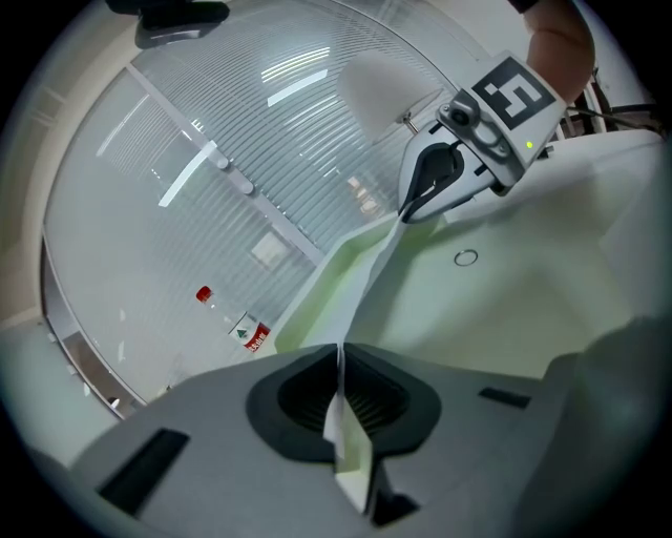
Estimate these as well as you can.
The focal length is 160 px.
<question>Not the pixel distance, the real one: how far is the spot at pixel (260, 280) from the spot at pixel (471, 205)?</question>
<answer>485 mm</answer>
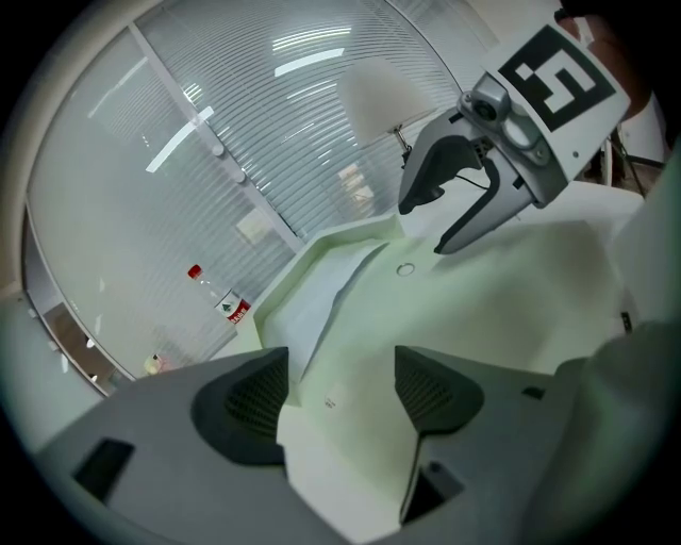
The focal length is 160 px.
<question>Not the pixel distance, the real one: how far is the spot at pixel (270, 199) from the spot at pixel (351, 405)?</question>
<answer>469 mm</answer>
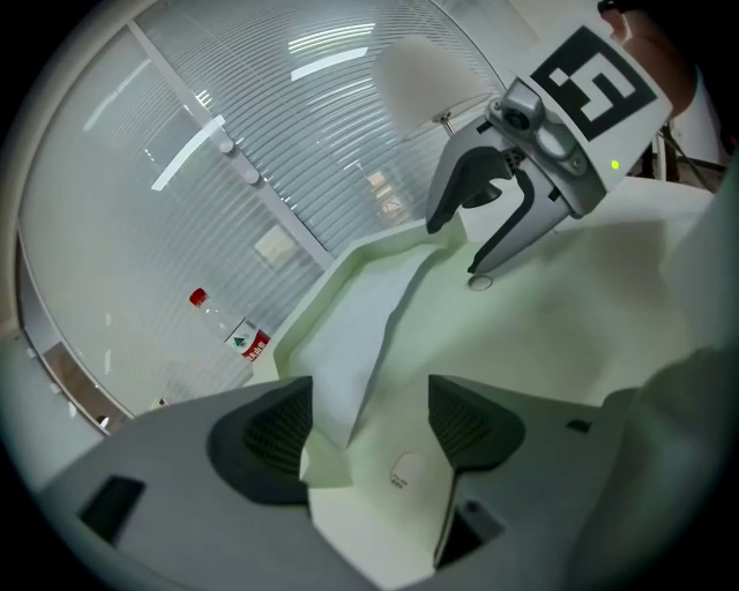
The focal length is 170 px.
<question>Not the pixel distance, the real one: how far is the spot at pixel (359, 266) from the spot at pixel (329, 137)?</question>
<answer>313 mm</answer>
